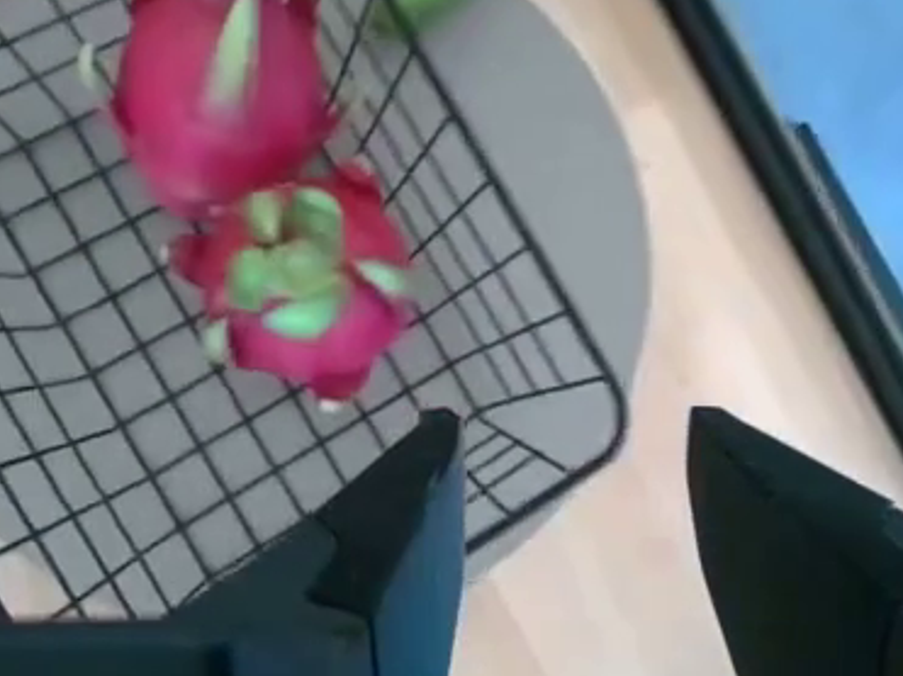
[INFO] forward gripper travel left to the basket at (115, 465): 22.4cm
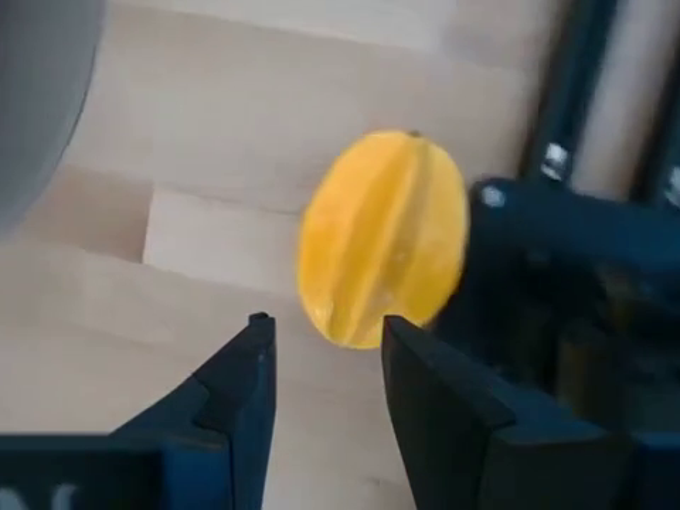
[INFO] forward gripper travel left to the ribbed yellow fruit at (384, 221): 9.5cm
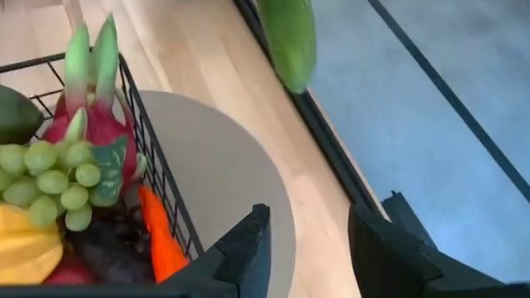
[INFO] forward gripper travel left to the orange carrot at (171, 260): 10.5cm
